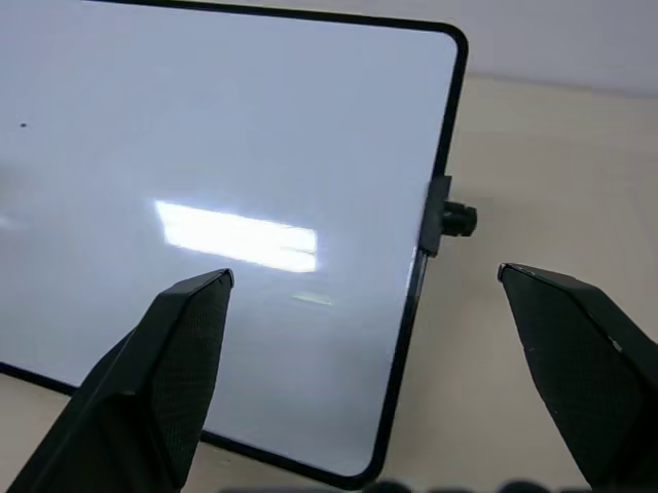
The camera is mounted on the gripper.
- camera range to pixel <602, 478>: 6.7 centimeters
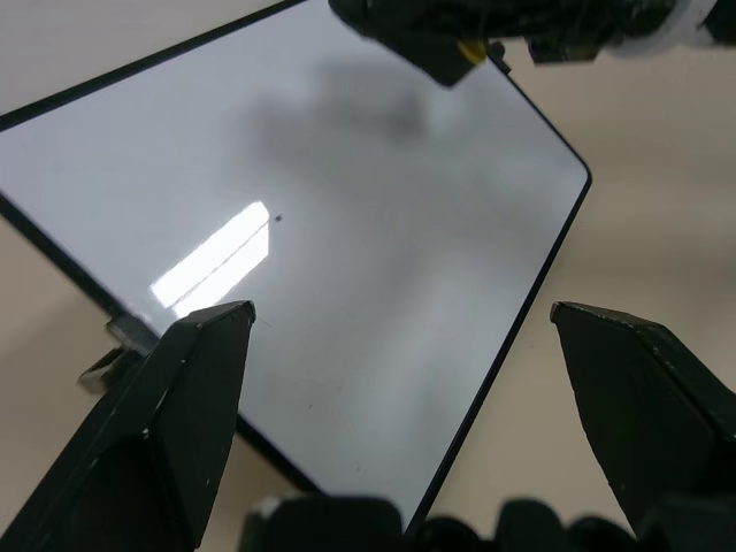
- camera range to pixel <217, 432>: 8.0 centimeters
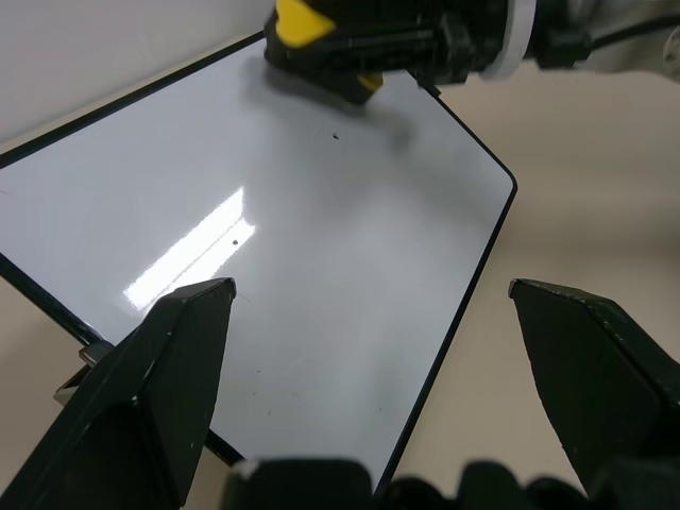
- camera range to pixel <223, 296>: 9.8 centimeters
